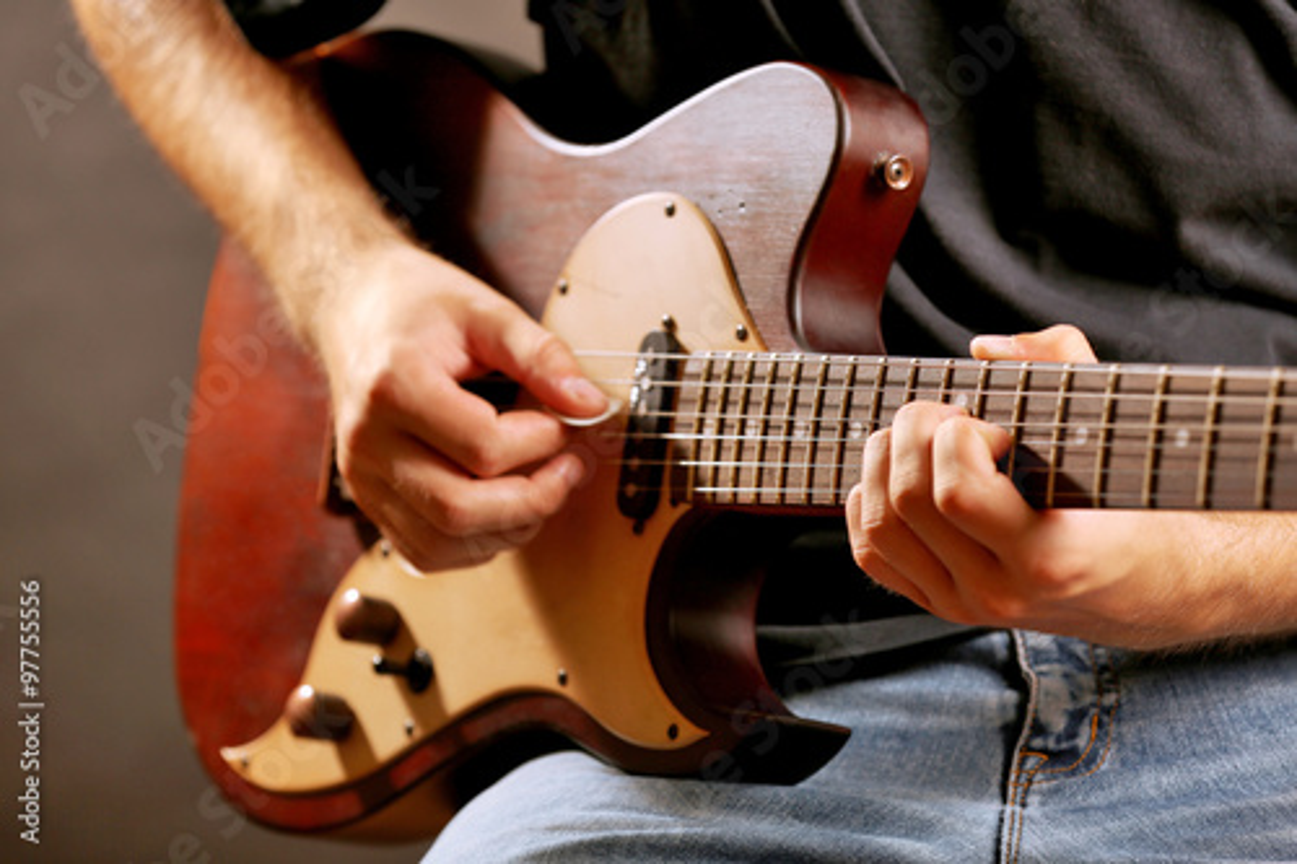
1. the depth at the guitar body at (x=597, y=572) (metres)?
I'd estimate 0.751 metres.
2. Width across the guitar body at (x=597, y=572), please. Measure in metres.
Something like 0.334 metres.
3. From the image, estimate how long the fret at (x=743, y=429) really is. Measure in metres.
around 0.052 metres
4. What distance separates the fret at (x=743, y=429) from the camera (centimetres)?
Looks like 68.6 centimetres.
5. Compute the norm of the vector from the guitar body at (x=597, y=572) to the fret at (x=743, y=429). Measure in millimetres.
They're about 104 millimetres apart.
